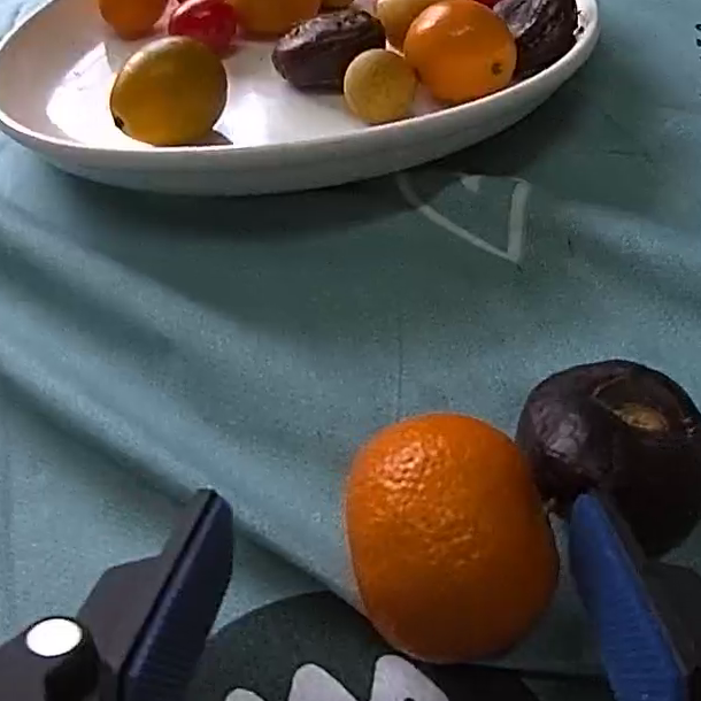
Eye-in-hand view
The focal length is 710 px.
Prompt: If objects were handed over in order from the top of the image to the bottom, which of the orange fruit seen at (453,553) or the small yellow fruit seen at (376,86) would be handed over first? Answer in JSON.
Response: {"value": "the small yellow fruit"}

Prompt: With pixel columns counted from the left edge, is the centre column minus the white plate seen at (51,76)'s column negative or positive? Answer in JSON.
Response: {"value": "positive"}

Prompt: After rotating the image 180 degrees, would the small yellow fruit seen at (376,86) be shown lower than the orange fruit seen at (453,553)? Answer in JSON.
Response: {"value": "yes"}

